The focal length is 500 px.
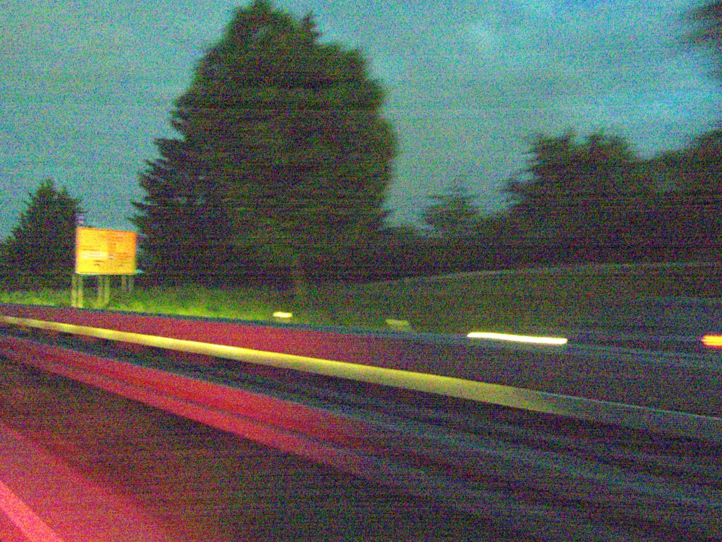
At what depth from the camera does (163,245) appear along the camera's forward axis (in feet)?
138

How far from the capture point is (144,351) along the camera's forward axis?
12199 millimetres

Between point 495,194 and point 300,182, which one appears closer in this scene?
point 300,182

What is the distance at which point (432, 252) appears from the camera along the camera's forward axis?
2718cm

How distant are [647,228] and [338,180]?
42.8 feet

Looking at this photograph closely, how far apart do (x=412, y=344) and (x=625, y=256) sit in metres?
11.7

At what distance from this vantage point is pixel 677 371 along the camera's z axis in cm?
667

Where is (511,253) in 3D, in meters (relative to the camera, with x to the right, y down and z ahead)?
(7.30, -0.82, 24.24)

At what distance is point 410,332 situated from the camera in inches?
740

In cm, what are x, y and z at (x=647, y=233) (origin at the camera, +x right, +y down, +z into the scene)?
(1160, -146, 2013)

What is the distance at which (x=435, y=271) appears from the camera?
88.5 feet

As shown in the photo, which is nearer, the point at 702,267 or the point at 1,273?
the point at 702,267

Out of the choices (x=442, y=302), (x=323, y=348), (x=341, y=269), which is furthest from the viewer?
(x=341, y=269)

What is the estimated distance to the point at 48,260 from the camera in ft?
201

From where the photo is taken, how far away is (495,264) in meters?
24.8

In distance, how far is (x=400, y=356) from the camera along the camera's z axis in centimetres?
1211

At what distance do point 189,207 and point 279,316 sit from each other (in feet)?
66.3

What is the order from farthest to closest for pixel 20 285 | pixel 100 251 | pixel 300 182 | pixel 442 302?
pixel 20 285
pixel 100 251
pixel 300 182
pixel 442 302

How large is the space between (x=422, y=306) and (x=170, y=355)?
10.8 meters

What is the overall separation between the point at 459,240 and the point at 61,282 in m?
54.9

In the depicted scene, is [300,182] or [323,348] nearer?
[323,348]

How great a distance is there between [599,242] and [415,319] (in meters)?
9.03

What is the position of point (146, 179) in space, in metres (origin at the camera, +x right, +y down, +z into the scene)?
(-18.10, -7.53, 42.93)
